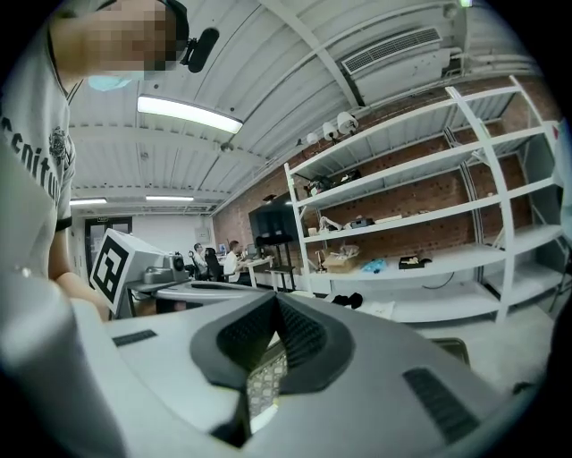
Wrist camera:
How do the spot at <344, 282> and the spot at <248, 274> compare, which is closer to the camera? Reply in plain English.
the spot at <344, 282>

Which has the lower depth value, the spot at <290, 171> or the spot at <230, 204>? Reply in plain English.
The spot at <290, 171>, it seems.

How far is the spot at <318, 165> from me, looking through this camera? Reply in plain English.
1.50 meters from the camera.

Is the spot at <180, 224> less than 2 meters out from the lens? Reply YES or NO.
NO

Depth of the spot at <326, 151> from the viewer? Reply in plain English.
Its depth is about 1.23 meters.

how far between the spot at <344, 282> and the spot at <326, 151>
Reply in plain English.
They're about 1.72 meters apart.

